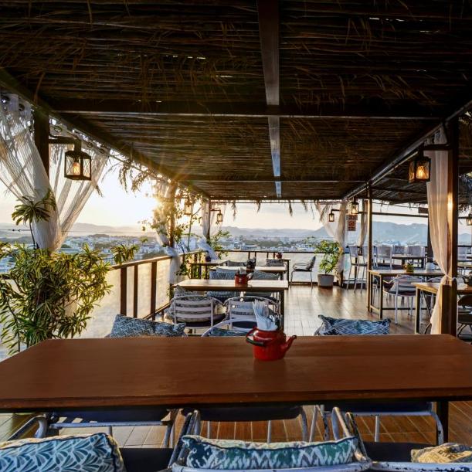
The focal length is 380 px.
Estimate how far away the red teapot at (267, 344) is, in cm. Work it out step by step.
Edges: (246, 336), (294, 341)
Real size ≈ 23.4 cm
Size in pixels = √((294 - 246)² + (341 - 336)²) = 48 px
Distance = focal length · real size / size in pixels = 380 · 23.4 / 48 = 185.2 cm
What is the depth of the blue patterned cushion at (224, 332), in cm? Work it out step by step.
Edges: (204, 332), (247, 332)
Real size ≈ 30.7 cm
Size in pixels = 247 - 204 = 43 px
Distance = focal length · real size / size in pixels = 380 · 30.7 / 43 = 271.3 cm
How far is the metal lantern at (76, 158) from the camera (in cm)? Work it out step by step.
Edges: (77, 141), (77, 180)
Real size ≈ 35.7 cm
Size in pixels = 180 - 141 = 39 px
Distance = focal length · real size / size in pixels = 380 · 35.7 / 39 = 347.8 cm
